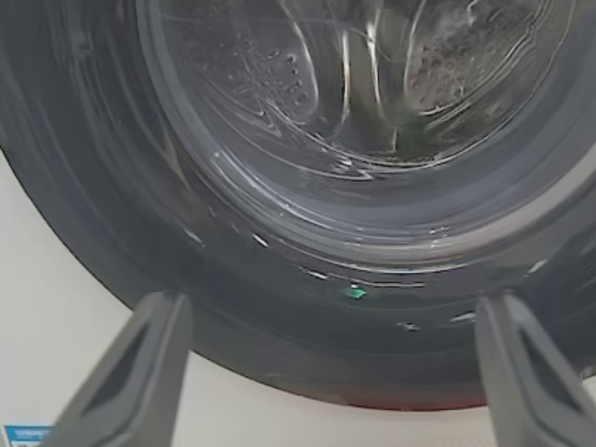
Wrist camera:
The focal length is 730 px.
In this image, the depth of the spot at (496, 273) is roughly 18in.
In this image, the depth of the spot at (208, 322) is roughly 19in.
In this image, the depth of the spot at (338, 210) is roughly 20in.
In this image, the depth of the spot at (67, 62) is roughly 16in.
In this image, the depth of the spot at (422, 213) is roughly 20in.
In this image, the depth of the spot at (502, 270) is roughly 18in.
